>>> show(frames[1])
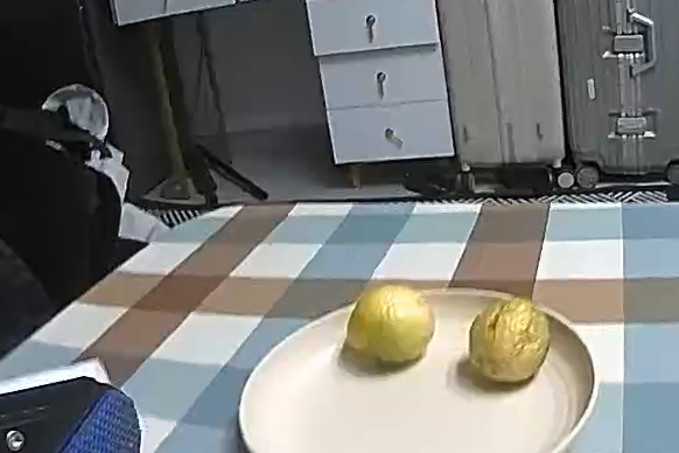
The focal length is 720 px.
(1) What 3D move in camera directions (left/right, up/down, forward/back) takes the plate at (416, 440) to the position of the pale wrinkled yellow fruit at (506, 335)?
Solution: Right by 50mm, up by 54mm, forward by 22mm.
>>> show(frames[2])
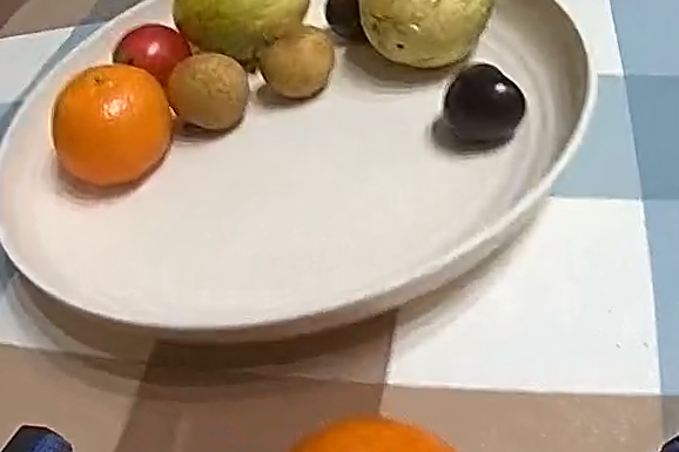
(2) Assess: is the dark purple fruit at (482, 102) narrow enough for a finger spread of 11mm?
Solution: Nope.
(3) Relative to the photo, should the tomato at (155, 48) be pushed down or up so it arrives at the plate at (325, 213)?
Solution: Down.
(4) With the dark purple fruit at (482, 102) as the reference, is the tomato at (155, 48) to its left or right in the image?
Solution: Left.
